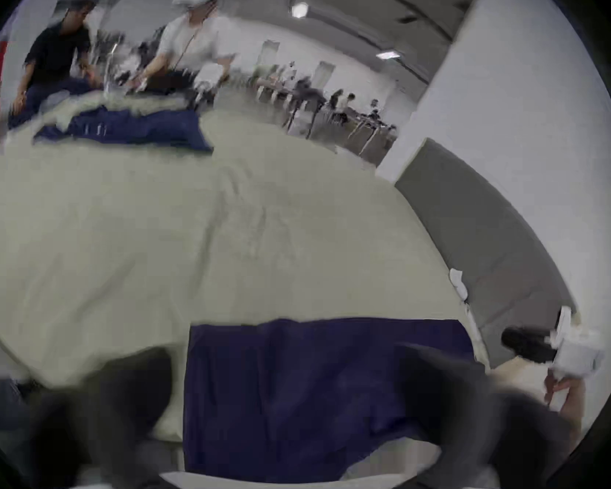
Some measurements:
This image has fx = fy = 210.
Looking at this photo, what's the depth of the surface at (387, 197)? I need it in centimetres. Approx. 93.3 cm.
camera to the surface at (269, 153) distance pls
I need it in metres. Approx. 0.632 m.
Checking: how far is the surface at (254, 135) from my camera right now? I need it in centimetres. Approx. 69.7 cm.
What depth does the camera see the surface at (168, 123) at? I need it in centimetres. Approx. 40.1 cm.
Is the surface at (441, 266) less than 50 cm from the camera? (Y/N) N.
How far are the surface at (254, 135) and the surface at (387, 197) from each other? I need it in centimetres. Approx. 64.8 cm.
